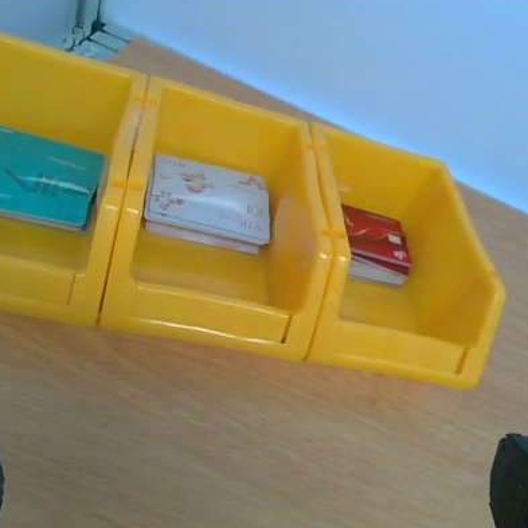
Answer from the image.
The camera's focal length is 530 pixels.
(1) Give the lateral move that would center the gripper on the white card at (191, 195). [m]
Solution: Left: 0.041 metres.
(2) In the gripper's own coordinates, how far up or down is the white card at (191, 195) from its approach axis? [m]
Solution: Down: 0.036 metres.
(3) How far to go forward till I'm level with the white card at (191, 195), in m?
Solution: 0.285 metres.
